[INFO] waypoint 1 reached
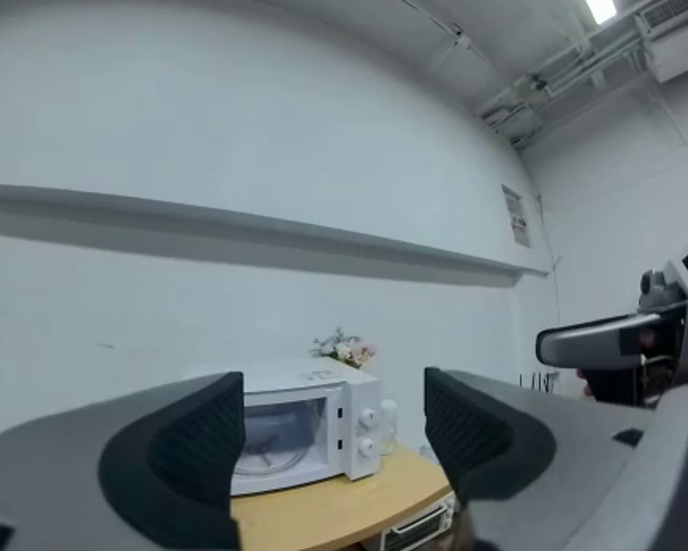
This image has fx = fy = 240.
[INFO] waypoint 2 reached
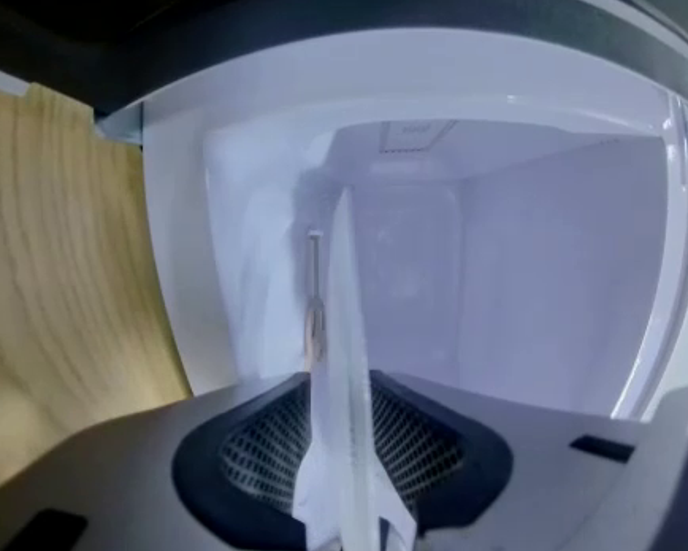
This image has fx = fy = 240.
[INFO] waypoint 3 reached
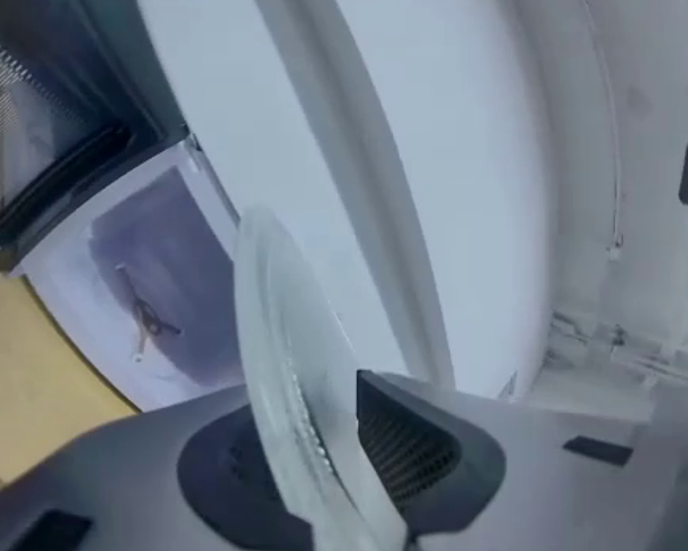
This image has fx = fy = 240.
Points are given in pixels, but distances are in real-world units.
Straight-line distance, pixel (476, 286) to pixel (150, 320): 46.4 inches.
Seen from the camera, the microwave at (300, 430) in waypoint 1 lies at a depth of 24.8 inches.
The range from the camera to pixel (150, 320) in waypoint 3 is 12.6 inches.
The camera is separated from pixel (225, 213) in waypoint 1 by 30.5 inches.
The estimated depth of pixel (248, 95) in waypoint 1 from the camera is 33.5 inches.
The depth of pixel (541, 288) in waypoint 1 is 89.3 inches.
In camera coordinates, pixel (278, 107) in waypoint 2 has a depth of 2.4 inches.
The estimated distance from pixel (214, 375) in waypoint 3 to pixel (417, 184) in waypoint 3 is 29.1 inches.
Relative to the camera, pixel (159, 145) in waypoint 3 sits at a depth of 6.0 inches.
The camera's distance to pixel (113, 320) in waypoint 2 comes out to 2.9 inches.
